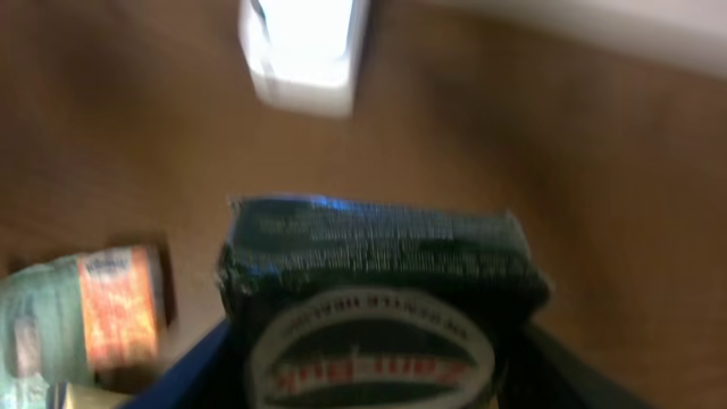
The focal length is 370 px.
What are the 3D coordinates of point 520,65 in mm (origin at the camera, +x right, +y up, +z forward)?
(153, 131, 349)

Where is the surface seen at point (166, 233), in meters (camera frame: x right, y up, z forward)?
(-0.170, -0.027, 0.322)

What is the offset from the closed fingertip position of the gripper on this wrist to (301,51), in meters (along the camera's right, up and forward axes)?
(-0.044, 0.150, 0.184)

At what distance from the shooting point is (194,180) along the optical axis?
326mm

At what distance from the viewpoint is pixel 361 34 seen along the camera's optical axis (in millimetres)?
342

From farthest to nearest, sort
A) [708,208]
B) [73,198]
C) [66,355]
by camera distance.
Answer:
1. [708,208]
2. [73,198]
3. [66,355]

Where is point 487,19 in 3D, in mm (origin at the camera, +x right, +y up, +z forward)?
(122, 176, 351)

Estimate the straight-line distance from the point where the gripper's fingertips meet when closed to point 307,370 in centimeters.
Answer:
3.2

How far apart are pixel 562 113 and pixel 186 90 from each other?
35.0 centimetres

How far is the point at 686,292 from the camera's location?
34.0 cm

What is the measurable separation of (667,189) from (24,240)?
585mm

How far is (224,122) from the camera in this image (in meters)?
0.331

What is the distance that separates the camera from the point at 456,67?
1.135ft

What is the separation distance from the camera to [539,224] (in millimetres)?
338

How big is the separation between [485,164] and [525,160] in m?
0.038

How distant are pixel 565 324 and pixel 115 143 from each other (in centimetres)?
43.6

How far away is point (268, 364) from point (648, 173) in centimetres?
40.5

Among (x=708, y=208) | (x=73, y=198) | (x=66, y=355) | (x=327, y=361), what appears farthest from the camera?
(x=708, y=208)

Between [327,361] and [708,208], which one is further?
[708,208]

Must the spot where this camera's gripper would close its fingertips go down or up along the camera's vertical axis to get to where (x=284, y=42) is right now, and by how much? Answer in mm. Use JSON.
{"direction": "up", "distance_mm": 155}

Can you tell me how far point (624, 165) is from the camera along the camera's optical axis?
34.6 centimetres

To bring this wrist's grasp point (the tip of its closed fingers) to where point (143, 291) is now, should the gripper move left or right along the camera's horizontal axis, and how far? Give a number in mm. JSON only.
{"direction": "left", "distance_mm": 171}

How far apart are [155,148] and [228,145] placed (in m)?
0.065

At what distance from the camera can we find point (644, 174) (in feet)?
1.137

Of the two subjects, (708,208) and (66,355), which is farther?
(708,208)

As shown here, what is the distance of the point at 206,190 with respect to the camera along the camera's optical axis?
1.070 feet

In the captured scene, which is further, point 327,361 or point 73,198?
point 73,198
